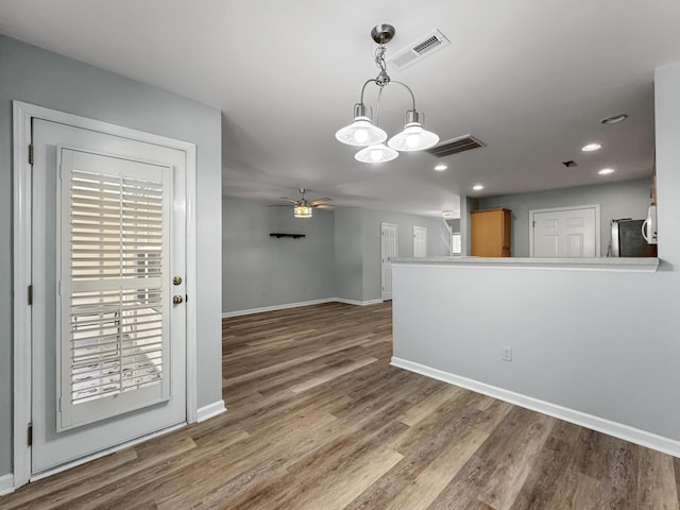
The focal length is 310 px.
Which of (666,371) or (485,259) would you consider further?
(485,259)

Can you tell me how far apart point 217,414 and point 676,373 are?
320cm

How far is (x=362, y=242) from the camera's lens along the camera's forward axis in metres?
7.71

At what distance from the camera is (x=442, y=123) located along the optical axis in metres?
2.85

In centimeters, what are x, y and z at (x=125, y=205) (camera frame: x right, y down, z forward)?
(-142, -33, 205)

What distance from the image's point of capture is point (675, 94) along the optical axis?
6.48 feet

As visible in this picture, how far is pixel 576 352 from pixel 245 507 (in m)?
2.48

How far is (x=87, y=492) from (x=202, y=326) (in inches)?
42.7

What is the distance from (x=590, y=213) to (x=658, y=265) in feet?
13.3

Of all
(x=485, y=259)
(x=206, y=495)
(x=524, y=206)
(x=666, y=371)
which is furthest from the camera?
(x=524, y=206)

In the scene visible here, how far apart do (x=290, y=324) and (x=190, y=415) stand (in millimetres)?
3278

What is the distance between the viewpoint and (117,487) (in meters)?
1.70

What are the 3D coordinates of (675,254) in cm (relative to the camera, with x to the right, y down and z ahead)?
(213, 0, 195)

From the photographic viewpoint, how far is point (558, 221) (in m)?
5.62

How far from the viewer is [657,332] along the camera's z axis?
2031 millimetres

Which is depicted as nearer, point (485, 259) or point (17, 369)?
point (17, 369)

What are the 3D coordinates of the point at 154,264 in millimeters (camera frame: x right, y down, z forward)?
(-1315, 64, 2182)

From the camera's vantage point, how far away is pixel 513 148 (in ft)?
11.4

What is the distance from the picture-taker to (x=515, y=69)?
2.02m

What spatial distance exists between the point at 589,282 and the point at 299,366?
9.31ft

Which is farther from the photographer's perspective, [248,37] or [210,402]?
[210,402]

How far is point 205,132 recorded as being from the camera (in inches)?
97.1

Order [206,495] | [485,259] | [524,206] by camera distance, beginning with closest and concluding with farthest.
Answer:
[206,495]
[485,259]
[524,206]
